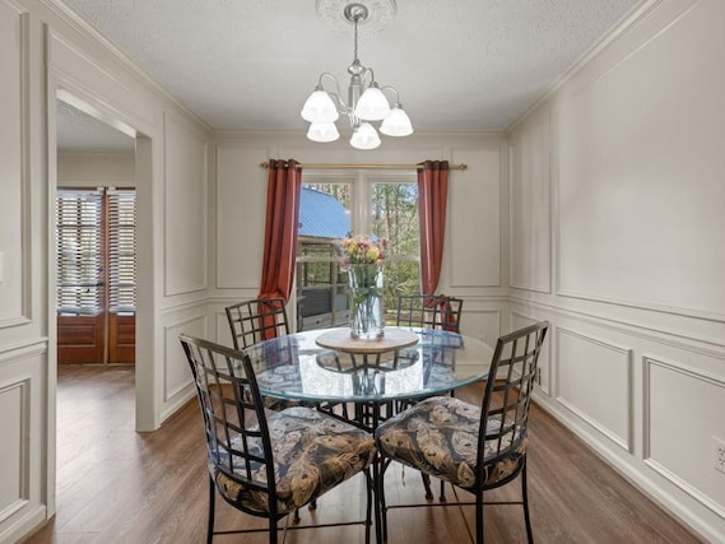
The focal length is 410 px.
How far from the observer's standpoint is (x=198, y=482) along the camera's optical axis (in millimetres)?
2277

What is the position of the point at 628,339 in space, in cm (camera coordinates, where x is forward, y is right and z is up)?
(222, 147, -37)

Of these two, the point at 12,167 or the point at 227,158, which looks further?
the point at 227,158

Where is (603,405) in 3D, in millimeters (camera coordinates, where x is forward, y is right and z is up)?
(2468, 1473, -819)

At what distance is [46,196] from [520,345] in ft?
11.8

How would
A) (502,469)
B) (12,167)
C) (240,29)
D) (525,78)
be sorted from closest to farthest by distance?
(502,469)
(12,167)
(240,29)
(525,78)

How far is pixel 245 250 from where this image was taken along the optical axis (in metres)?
4.03

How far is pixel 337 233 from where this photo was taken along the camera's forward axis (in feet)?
13.9

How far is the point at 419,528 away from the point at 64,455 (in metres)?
2.28

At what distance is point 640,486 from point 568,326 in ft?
3.52

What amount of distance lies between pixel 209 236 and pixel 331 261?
3.96 feet

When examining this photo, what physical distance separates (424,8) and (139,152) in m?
2.19

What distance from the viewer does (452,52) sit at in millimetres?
2507

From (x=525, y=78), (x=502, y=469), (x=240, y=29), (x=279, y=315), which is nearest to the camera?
(x=502, y=469)

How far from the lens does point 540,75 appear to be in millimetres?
2835

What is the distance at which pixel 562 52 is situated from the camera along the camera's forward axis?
2.52 meters

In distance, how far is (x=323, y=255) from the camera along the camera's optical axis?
425 cm

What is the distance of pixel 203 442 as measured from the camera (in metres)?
2.78

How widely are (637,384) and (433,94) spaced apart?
2.37m

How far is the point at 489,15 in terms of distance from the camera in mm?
2132

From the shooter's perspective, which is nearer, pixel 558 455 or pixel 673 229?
pixel 673 229

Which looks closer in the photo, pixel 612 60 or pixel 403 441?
pixel 403 441

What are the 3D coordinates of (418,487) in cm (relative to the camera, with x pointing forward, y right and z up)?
(219, 30, -115)
